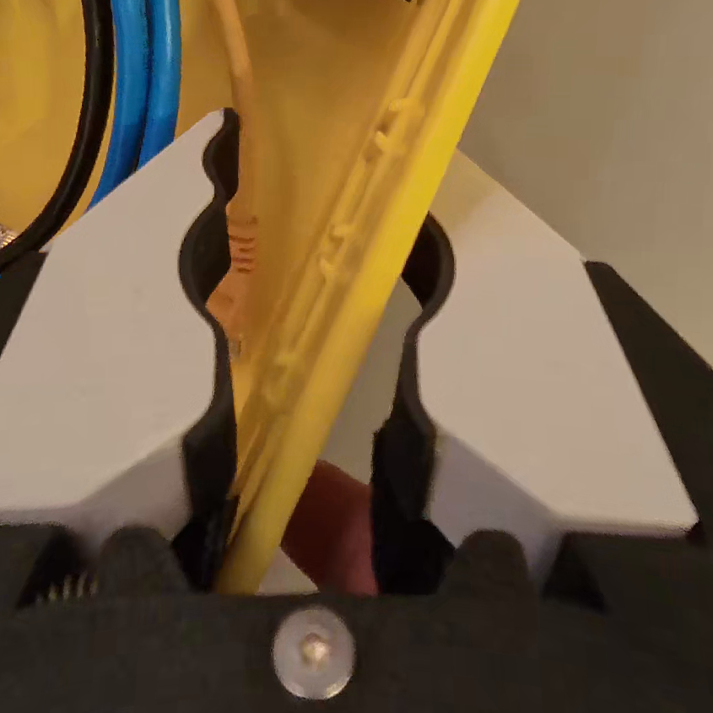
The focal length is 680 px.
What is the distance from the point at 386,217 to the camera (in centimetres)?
9.7

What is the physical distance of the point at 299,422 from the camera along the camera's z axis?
0.347 ft

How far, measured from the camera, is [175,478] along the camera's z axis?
74 mm

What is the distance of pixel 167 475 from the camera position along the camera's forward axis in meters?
0.073

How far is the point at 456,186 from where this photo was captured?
10.6 centimetres

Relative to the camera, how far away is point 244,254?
0.176m
